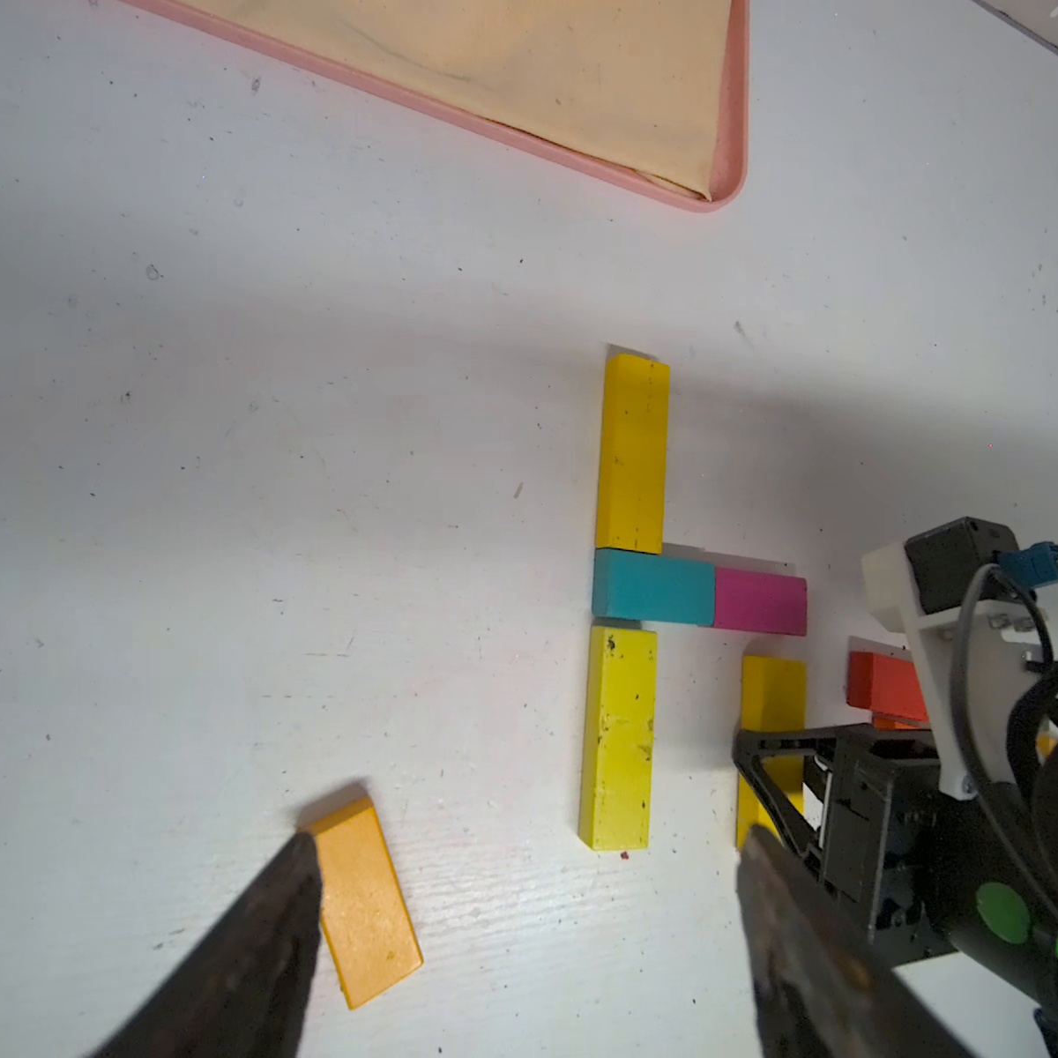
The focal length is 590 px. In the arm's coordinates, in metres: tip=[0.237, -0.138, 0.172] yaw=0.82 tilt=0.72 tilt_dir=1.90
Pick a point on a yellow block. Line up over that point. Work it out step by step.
Yellow block: at (624, 648)
Spot straight below the gripper: (373, 711)
Error right in the picture ~ 0.108 m
Error up in the picture ~ 0.022 m
Picture right, in the arm's axes = (cos(yaw), sin(yaw)) = (cos(0.82), sin(0.82)) = (0.682, 0.731)
Picture up, in the arm's axes = (-sin(yaw), cos(yaw)) = (-0.731, 0.682)
Move = error right * picture right + error up * picture up = 0.108 * (0.682, 0.731) + 0.022 * (-0.731, 0.682) = (0.058, 0.094) m
Goal = tip + move = (0.237, -0.138) + (0.058, 0.094) = (0.295, -0.044) m
Length of the move = sqrt(0.058**2 + 0.094**2) = 0.110 m
Lined up before the move (within 0.02 m)? 0.110 >= 0.02, so no
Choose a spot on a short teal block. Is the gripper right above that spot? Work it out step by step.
Short teal block: at (642, 585)
Spot straight below the gripper: (373, 711)
Error right in the picture ~ 0.117 m
Error up in the picture ~ 0.049 m
Picture right, in the arm's axes = (cos(yaw), sin(yaw)) = (cos(0.82), sin(0.82)) = (0.682, 0.731)
Picture up, in the arm's axes = (-sin(yaw), cos(yaw)) = (-0.731, 0.682)
Move = error right * picture right + error up * picture up = 0.117 * (0.682, 0.731) + 0.049 * (-0.731, 0.682) = (0.044, 0.119) m
Goal = tip + move = (0.237, -0.138) + (0.044, 0.119) = (0.281, -0.019) m
Length of the move = sqrt(0.044**2 + 0.119**2) = 0.127 m
Lined up (within 0.02 m)? 0.127 >= 0.02, so no
